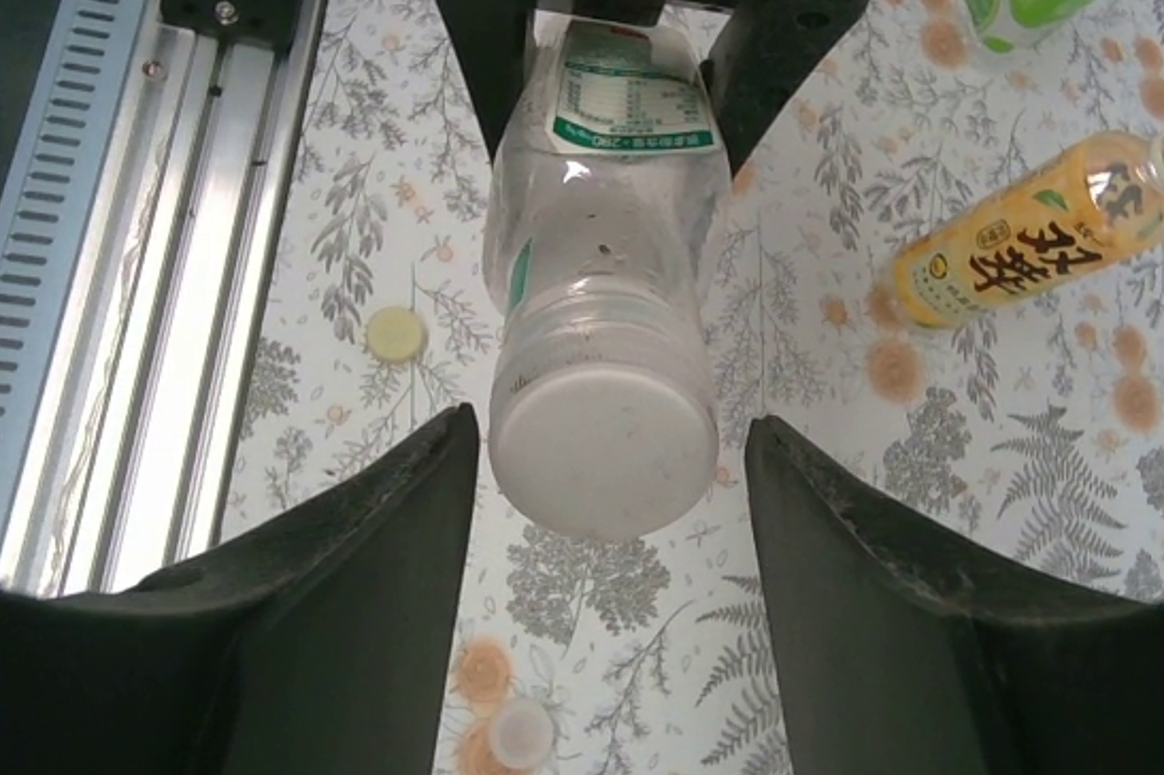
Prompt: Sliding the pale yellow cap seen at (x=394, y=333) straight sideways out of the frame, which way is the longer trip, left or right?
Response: right

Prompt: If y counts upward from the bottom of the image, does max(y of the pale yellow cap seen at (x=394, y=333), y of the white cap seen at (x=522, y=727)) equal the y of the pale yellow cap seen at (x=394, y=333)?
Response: yes

